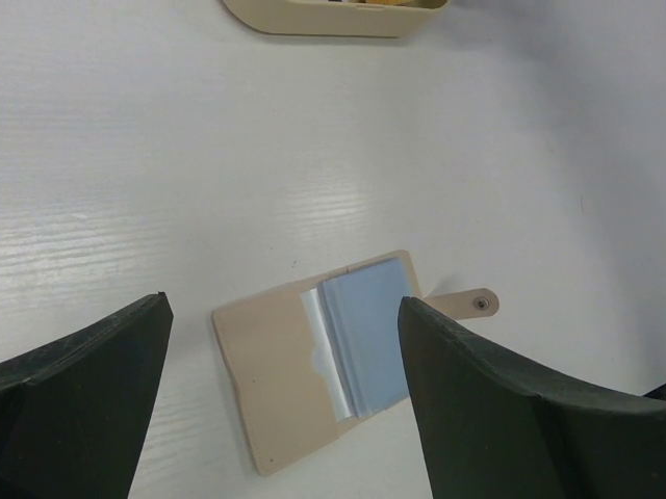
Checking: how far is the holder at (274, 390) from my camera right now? 27.8 cm
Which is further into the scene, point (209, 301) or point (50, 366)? point (209, 301)
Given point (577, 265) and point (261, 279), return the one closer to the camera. point (261, 279)
